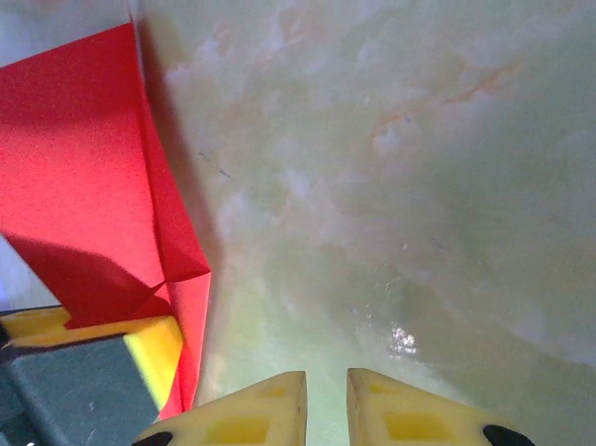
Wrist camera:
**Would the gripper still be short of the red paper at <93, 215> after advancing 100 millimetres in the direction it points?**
No.

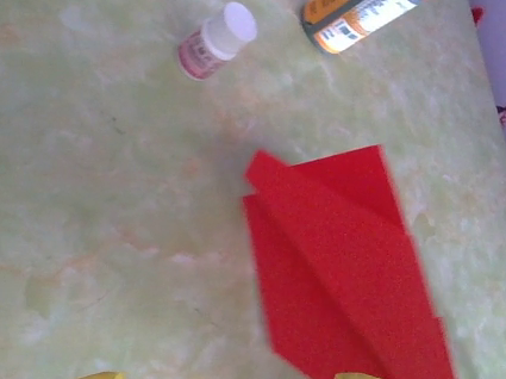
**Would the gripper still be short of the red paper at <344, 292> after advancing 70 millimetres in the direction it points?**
Yes.

